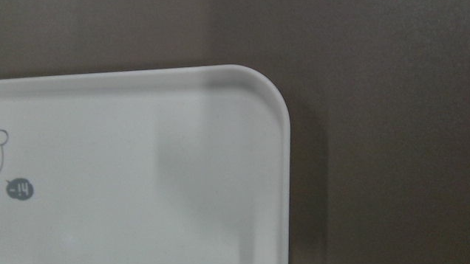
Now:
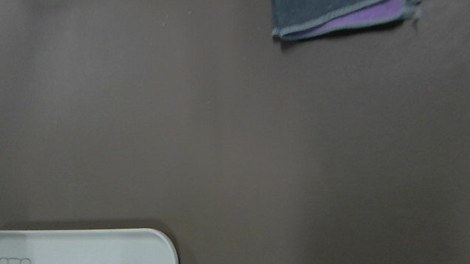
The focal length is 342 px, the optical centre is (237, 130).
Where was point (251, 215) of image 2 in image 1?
out of view
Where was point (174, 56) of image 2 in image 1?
out of view
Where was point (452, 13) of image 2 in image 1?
out of view
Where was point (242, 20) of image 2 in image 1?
out of view
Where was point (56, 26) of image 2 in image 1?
out of view
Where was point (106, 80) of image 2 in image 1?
out of view
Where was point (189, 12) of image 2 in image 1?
out of view
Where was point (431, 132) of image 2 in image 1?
out of view
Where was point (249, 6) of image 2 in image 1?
out of view
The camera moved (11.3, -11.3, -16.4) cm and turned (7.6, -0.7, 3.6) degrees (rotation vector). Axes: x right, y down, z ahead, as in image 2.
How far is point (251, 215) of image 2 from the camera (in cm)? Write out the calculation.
Match in image 1: out of view, so can't triangulate
Estimated depth ≈ 32.7 cm
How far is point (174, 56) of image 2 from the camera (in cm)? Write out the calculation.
Match in image 1: out of view, so can't triangulate
Estimated depth ≈ 38.8 cm
